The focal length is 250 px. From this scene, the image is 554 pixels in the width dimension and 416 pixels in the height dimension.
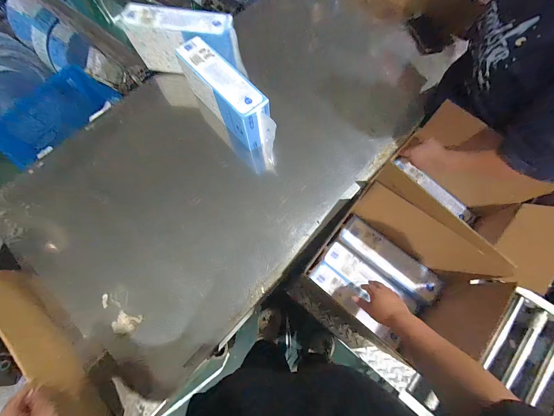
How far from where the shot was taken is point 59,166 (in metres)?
0.768

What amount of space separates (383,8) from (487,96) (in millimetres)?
627

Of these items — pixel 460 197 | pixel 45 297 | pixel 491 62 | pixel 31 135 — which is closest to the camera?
pixel 491 62

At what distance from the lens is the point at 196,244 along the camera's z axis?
27.18 inches

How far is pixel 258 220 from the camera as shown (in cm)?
68.9

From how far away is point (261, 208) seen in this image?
69.6cm

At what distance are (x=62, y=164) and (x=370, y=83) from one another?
1024mm

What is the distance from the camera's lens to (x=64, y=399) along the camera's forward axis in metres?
0.477

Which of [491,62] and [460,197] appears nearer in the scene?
[491,62]

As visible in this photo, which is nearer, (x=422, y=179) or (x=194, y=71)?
(x=194, y=71)

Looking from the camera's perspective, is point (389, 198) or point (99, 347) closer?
point (99, 347)

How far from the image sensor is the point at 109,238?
0.748 m

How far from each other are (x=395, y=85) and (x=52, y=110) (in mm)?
1722

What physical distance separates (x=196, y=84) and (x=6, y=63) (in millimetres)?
1641

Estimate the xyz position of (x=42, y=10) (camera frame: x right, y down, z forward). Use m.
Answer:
(-1.380, -1.164, 1.447)

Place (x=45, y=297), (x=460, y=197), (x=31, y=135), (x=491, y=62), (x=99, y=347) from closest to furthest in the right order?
(x=491, y=62)
(x=99, y=347)
(x=45, y=297)
(x=460, y=197)
(x=31, y=135)

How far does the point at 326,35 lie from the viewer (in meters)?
0.845

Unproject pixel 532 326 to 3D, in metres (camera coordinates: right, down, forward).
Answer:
(0.886, 0.411, 0.853)

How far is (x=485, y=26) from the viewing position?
21.10 inches

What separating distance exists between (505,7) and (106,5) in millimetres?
1753

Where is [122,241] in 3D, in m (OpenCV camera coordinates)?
(-0.456, 0.098, 0.727)

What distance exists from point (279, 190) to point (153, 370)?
0.536 metres

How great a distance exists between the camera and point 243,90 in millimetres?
623
